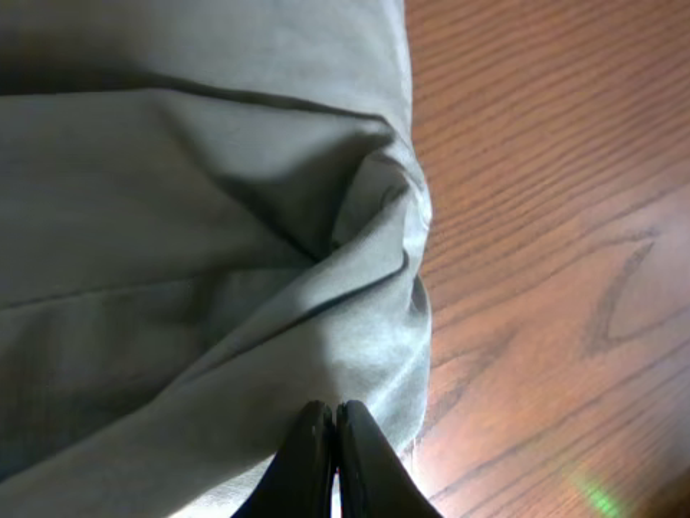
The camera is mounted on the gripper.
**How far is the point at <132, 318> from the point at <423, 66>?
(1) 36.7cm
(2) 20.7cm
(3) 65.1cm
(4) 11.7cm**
4

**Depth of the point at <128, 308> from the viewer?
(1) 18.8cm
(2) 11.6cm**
2

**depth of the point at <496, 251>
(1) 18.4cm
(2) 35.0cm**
1

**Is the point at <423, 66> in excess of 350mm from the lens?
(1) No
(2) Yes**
1

